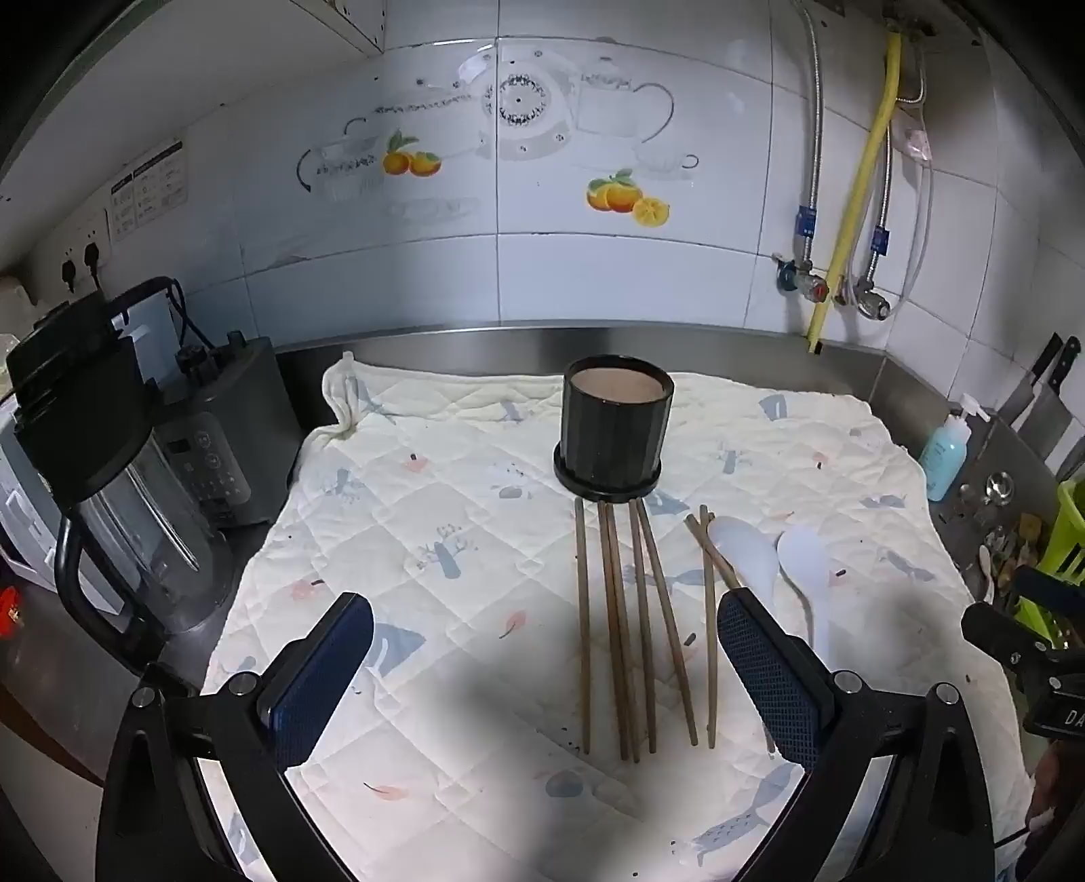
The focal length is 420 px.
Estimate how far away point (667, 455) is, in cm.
46.2
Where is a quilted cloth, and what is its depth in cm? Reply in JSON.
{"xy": [449, 767], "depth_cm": 21.3}
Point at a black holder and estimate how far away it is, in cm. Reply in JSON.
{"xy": [619, 427], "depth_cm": 35.2}
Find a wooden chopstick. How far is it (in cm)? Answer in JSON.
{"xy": [642, 513], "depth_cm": 38.8}
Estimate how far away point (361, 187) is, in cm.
35.5
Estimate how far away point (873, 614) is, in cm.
28.2
